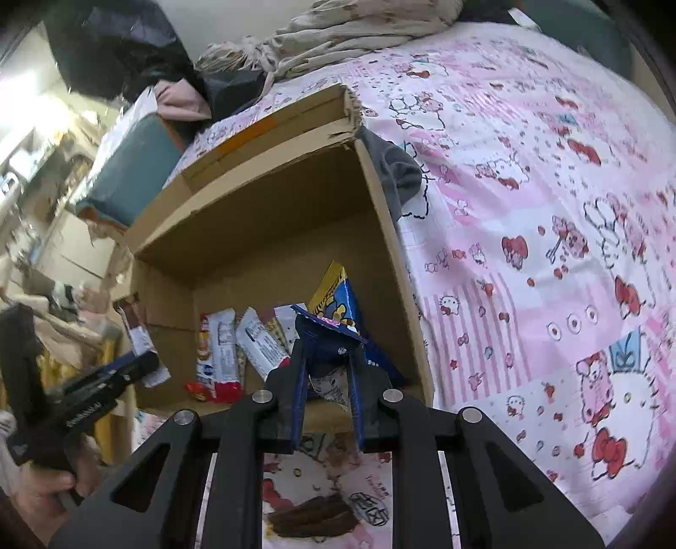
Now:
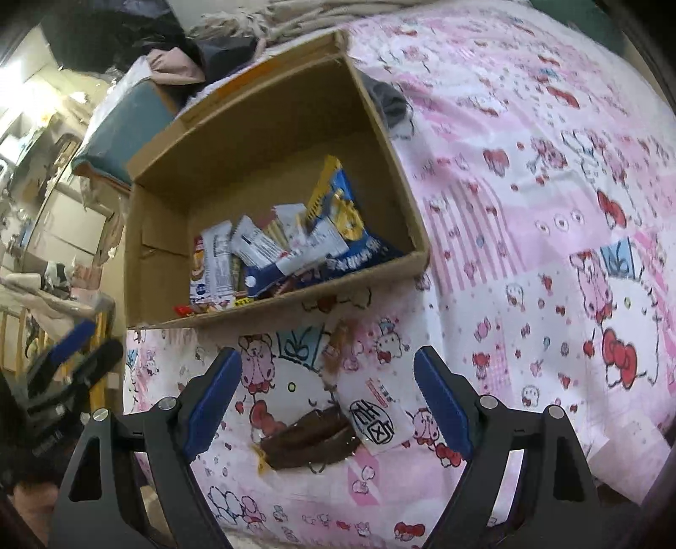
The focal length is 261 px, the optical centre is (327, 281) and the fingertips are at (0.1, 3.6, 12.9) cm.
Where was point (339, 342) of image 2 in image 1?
[343, 440]
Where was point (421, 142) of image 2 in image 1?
[435, 225]
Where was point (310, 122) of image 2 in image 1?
[316, 203]
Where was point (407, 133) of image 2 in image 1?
[421, 211]
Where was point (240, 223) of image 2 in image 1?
[244, 314]
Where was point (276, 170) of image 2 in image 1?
[281, 254]
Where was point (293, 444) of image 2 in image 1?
[297, 520]
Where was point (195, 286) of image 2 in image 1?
[202, 365]
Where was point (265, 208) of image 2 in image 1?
[269, 299]
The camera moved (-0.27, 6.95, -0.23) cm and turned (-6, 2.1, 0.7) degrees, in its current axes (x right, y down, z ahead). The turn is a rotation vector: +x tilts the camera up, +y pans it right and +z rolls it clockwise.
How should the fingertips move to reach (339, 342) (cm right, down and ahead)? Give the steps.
Same point in image 1: (343, 440)
Lens distortion: too large to triangulate
Depth by eye ≈ 22.3 cm
Right of the camera ≈ 1.1 cm
Down from the camera ≈ 5.4 cm
From the fingertips = (right, down, depth) - fingertips = (1.1, 5.4, 22.3) - (0.1, 3.6, 12.9) = (1.0, 1.8, 9.4) cm
Between the fingers? no
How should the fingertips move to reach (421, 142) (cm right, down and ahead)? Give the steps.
Same point in image 1: (435, 225)
Lens distortion: too large to triangulate
Depth by eye ≈ 24.4 cm
Right of the camera ≈ 10.3 cm
Down from the camera ≈ -15.2 cm
From the fingertips = (right, down, depth) - fingertips = (10.3, -15.2, 24.4) - (0.1, 3.6, 12.9) = (10.2, -18.8, 11.5) cm
Between the fingers? no
